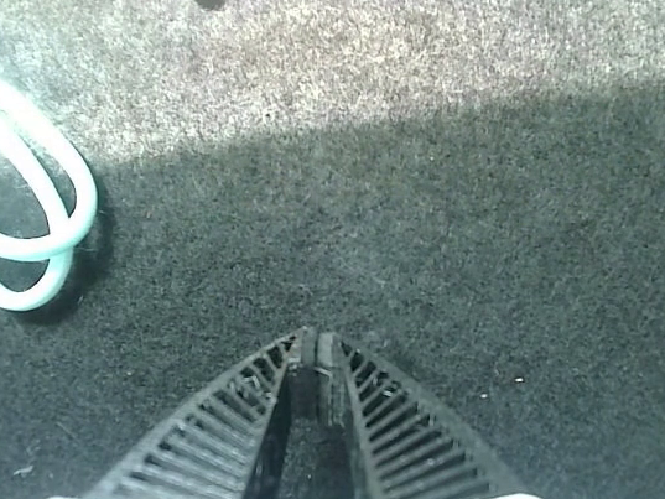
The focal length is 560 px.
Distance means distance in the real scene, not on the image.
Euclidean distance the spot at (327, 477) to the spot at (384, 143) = 8.9 centimetres
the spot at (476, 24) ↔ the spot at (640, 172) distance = 5.7 centimetres
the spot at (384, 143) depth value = 14.9 centimetres
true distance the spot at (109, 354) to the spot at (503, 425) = 10.6 centimetres
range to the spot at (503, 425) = 13.6 centimetres
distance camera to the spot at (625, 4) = 14.3 centimetres
